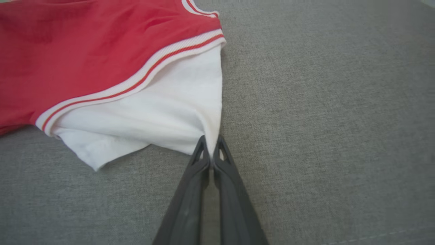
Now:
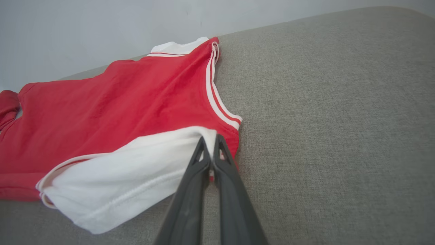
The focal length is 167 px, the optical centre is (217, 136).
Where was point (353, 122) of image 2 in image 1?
[299, 27]
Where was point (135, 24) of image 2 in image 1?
out of view
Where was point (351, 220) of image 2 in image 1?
[301, 91]
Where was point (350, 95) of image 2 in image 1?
[296, 10]
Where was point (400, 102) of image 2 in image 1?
[336, 13]
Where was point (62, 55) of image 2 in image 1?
out of view
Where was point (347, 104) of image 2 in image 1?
[294, 16]
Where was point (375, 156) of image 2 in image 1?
[318, 47]
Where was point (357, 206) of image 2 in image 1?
[306, 81]
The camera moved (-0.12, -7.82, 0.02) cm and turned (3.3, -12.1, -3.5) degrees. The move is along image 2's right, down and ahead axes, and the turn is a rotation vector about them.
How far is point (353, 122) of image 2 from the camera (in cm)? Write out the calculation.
Same point in image 1: (299, 27)
Lens distortion: small
With the camera's turn undone = (299, 27) rotated by (-3.3, 12.1, 3.5) degrees = (352, 33)
Disparity in y = 33 - 122 = -89 px
Pixels from centre = 33 - 136 = -103 px
Depth = (focal length * move down - pixels from centre * move ahead) / disparity = (167 * (-7.82) - (-103) * 0.02) / (-89) = (-1305.94 - (-2.06)) / (-89) = -1303.88 / (-89) = 14.7 cm
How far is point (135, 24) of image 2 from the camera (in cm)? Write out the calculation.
Same point in image 1: out of view, so can't triangulate
Depth: about 50.5 cm
